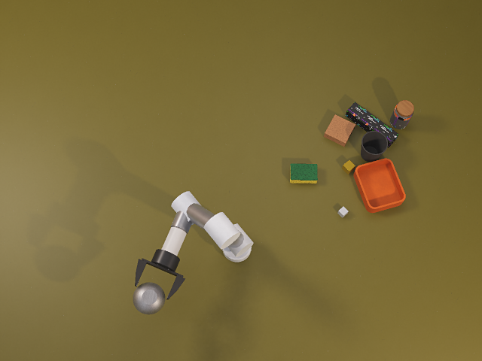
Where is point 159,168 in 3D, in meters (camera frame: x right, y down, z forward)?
(-0.273, -0.041, 2.289)

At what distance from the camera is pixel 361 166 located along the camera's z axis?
2256 mm

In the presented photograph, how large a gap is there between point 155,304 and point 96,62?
0.97m

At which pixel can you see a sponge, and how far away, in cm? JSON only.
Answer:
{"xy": [303, 173], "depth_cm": 225.2}

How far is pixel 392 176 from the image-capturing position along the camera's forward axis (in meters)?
2.28

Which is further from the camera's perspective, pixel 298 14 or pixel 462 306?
pixel 298 14

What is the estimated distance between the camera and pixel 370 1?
2.54 metres

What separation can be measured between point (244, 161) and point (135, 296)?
2.078 feet

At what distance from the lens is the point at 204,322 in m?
2.11

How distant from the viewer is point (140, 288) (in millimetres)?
1909

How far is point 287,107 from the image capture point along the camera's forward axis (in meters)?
2.38

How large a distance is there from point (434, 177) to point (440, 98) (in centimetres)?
30.1

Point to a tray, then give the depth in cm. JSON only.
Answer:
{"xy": [379, 185], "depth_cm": 227.1}

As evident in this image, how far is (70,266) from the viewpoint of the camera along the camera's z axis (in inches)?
85.24

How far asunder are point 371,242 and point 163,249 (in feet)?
2.26

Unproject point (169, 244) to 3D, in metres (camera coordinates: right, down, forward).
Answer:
(-0.204, 0.182, 1.941)

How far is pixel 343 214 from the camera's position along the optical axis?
2.21 meters

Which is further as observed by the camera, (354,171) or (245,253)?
(354,171)
